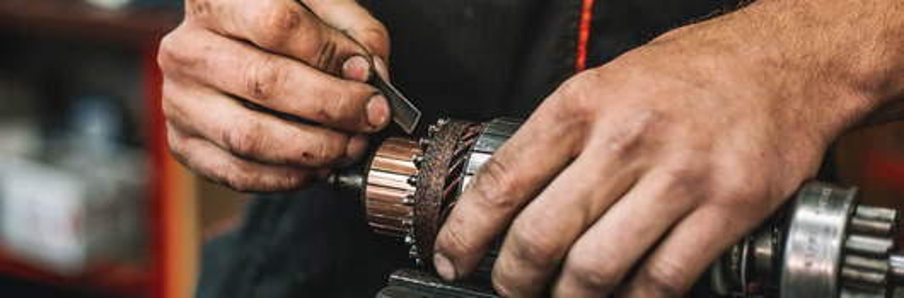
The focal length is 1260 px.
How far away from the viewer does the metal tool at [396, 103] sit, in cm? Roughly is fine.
45 centimetres.
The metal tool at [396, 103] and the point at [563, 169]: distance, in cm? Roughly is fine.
8 centimetres.
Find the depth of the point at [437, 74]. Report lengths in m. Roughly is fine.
0.53 metres.
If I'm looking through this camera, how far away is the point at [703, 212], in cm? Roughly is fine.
37 centimetres.
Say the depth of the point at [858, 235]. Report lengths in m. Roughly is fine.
0.37 metres.
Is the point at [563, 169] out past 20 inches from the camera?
No.
